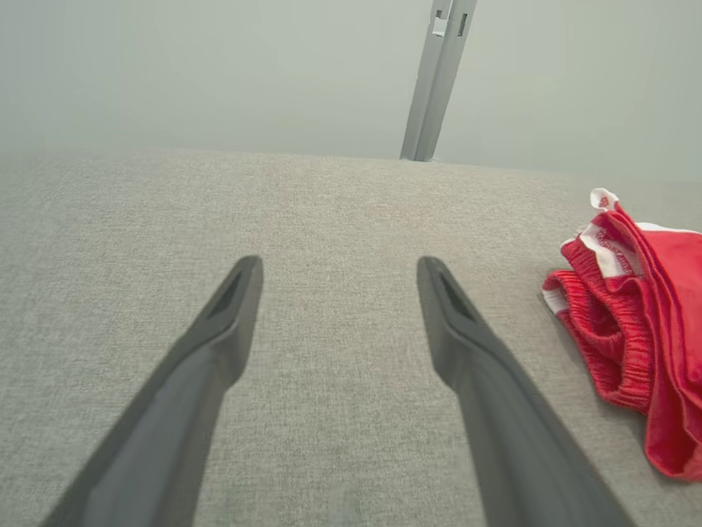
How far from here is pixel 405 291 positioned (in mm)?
257

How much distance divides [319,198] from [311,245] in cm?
7.2

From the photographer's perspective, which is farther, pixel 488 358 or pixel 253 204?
pixel 253 204

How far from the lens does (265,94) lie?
656 millimetres

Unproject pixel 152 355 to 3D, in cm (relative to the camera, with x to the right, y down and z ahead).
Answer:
(-10.2, 4.8, 19.6)

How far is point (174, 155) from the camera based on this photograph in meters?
0.387

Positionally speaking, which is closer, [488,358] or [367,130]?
[488,358]

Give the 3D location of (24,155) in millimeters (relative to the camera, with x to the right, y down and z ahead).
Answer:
(-332, -110, 364)

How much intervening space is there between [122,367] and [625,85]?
0.974 metres

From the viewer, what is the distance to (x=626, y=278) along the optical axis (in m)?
0.221

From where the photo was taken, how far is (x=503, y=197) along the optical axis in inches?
15.36

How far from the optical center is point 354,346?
21.9 centimetres

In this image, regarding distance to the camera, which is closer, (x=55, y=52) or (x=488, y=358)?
(x=488, y=358)

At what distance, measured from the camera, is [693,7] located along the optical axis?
69.8cm

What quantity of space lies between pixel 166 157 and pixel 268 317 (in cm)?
25.2

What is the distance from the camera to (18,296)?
0.213 meters

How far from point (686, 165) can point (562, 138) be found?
1.210 ft
